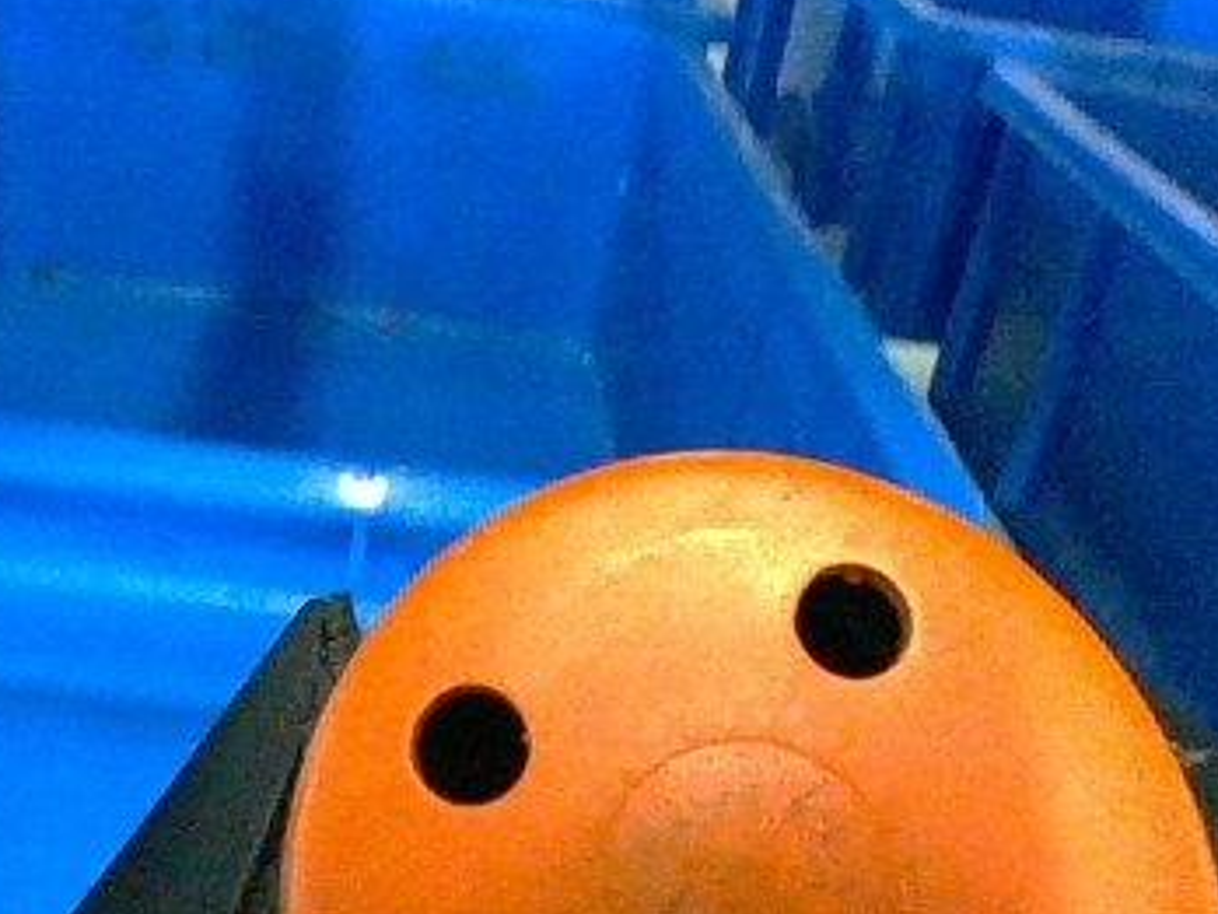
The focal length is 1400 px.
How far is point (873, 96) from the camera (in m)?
0.73
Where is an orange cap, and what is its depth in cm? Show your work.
Pixel: (750, 863)
Opposite edges: (288, 843), (1205, 843)
Apparent size = 1205 - 288 = 917 px
Real size ≈ 4.5 cm
Depth = focal length × real size / apparent size = 1400 × 4.5 / 917 = 6.9 cm
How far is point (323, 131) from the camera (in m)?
0.63
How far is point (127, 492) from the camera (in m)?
0.24
